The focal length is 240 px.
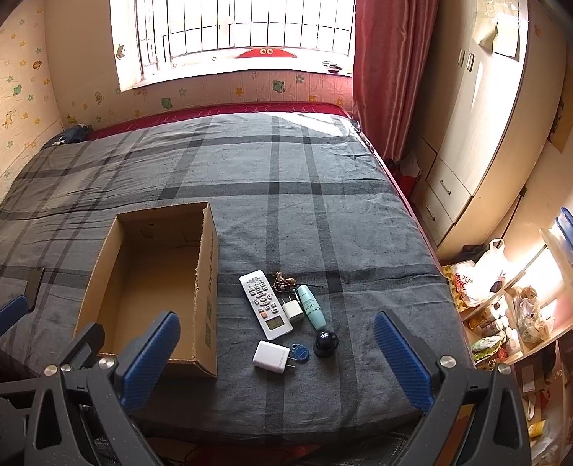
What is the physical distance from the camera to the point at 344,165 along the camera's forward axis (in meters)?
0.726

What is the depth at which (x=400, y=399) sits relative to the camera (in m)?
0.281

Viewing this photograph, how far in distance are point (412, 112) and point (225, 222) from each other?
4.020 feet

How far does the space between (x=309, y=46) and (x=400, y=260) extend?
1.829 m

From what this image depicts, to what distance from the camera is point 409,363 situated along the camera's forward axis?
0.247ft

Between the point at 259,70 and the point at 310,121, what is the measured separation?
21.39 inches

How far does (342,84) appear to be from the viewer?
118.8 centimetres

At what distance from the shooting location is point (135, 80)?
1.117 metres

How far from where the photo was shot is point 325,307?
406 mm

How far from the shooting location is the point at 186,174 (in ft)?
2.237

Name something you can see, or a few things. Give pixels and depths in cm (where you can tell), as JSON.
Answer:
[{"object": "keyring", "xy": [284, 279]}, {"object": "white charger", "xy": [270, 356], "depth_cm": 32.4}, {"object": "white remote", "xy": [264, 304], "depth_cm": 39.6}, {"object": "blue tag", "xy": [299, 353], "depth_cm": 34.6}, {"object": "small white plug", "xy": [293, 310], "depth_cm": 38.5}, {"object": "empty cardboard box", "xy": [156, 280], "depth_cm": 42.9}]

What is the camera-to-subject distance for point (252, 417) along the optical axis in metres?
0.270

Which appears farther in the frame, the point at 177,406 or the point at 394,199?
the point at 394,199

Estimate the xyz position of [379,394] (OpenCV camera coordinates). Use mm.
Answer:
(153, 256, 291)

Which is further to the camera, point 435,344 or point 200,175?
point 200,175

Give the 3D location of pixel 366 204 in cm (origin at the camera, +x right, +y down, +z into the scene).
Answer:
(21.1, -7.6, 59.8)

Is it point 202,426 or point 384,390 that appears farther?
point 384,390

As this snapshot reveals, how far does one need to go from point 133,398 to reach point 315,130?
3.189 feet
